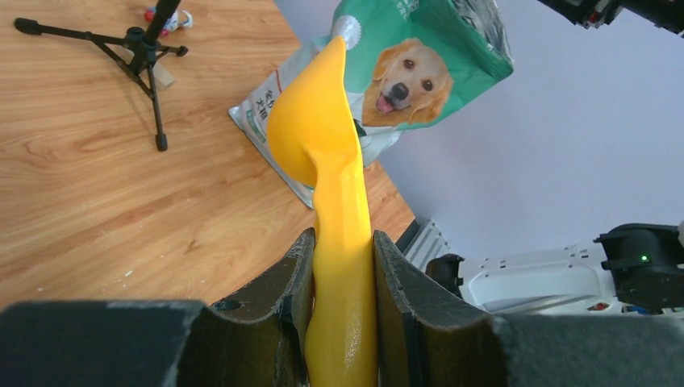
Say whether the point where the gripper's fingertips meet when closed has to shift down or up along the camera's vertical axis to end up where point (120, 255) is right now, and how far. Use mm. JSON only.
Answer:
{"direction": "down", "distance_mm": 44}

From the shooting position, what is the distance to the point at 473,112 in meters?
0.752

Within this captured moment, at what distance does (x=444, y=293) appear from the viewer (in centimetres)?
8.5

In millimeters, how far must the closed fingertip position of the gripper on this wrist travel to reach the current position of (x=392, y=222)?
617

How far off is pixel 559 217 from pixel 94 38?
2.825 ft

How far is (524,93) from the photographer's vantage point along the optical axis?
2.281 feet

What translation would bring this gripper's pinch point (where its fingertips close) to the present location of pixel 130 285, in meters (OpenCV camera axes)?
(-0.224, 0.074, 0.208)

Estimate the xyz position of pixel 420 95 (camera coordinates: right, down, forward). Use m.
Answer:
(0.093, -0.130, 0.447)

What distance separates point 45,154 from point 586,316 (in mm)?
467

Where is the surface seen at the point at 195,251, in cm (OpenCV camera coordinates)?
(-18.6, 6.6, 42.3)

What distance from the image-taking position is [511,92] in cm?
70.6

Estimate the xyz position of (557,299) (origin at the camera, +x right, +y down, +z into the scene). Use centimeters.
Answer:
(27.6, 13.5, 45.5)

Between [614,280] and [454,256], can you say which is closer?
[614,280]

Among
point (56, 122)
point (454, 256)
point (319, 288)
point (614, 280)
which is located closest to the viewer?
point (319, 288)

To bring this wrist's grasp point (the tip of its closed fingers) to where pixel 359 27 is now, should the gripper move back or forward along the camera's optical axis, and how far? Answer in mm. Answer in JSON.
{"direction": "forward", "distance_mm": 270}

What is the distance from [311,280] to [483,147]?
74.4 cm

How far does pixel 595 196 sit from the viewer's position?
0.702 m

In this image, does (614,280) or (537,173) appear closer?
(614,280)

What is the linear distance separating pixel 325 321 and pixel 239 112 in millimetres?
505

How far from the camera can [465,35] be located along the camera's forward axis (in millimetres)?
399

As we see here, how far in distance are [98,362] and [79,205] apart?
413 mm

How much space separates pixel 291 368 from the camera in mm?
71

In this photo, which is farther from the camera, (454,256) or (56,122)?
(454,256)

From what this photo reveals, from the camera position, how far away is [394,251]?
11.7cm

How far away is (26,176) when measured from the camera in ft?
1.099

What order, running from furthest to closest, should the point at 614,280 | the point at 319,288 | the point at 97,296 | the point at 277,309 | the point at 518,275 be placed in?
1. the point at 518,275
2. the point at 614,280
3. the point at 97,296
4. the point at 319,288
5. the point at 277,309

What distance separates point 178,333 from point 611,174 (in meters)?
0.836
